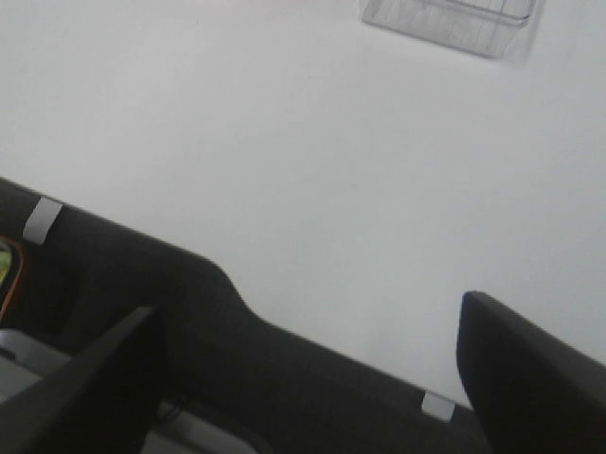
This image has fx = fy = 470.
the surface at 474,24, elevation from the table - 0.03 metres
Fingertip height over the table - 0.20 metres
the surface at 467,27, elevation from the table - 0.02 metres
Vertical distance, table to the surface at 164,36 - 0.00 metres
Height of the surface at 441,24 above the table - 0.02 metres
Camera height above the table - 0.33 metres
